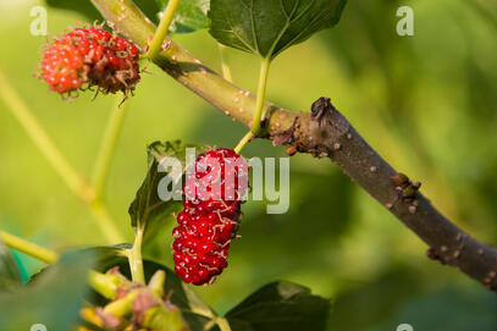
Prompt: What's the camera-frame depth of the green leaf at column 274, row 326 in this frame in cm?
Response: Approximately 19.9 cm.

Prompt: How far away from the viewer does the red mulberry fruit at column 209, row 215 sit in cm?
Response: The red mulberry fruit at column 209, row 215 sits about 17.7 cm away.

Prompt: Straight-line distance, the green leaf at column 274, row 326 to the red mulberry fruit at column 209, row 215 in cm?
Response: approx 3.4 cm

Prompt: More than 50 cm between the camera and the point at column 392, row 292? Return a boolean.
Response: False

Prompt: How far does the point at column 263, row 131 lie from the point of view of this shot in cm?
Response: Around 17.6 cm.

